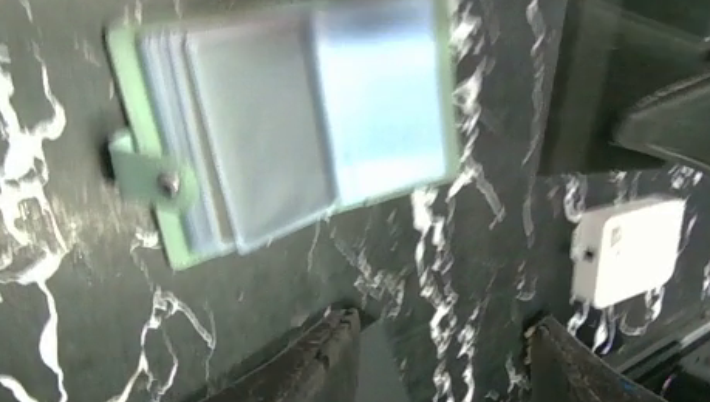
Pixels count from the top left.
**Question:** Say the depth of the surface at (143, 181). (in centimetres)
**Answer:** Estimated at 27.8 centimetres.

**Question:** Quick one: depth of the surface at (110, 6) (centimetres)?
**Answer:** Maybe 27.3 centimetres.

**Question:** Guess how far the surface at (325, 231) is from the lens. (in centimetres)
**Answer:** Approximately 34.9 centimetres.

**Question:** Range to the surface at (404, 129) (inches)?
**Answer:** Looks like 13.4 inches.

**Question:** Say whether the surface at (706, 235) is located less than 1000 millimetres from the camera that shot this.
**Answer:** yes

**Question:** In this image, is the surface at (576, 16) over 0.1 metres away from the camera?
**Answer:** yes

